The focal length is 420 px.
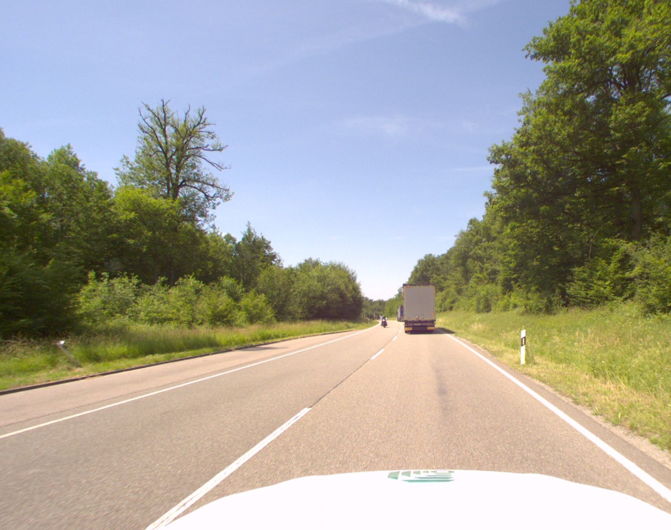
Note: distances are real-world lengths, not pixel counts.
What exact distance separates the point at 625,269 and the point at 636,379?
23301mm

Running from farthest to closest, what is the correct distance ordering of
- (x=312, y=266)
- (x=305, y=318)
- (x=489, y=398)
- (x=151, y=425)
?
(x=312, y=266) → (x=305, y=318) → (x=489, y=398) → (x=151, y=425)

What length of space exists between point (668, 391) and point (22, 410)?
1134cm

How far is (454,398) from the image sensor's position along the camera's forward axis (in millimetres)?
7027

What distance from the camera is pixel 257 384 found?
9964 millimetres

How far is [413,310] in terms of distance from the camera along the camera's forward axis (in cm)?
3118

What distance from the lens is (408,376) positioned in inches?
393

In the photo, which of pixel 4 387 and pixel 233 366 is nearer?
pixel 4 387

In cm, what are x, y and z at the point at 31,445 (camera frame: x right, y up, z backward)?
(-369, -227, -580)

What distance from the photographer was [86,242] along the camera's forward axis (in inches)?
1570

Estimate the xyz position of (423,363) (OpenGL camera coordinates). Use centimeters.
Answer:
(280, -304, -1254)

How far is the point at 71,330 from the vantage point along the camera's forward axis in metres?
21.8

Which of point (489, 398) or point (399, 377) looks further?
point (399, 377)

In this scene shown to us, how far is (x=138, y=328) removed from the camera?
28767mm

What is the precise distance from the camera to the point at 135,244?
1740 inches

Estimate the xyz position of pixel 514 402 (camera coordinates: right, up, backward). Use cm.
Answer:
(304, -229, -640)

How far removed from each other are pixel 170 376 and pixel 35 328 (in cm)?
1130

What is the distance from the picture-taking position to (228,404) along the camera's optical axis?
784cm

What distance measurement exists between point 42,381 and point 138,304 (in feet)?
76.1

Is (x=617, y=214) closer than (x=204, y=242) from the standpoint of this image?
Yes

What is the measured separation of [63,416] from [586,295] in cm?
2787

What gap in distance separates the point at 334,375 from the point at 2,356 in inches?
430

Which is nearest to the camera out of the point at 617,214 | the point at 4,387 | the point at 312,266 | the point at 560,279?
the point at 4,387
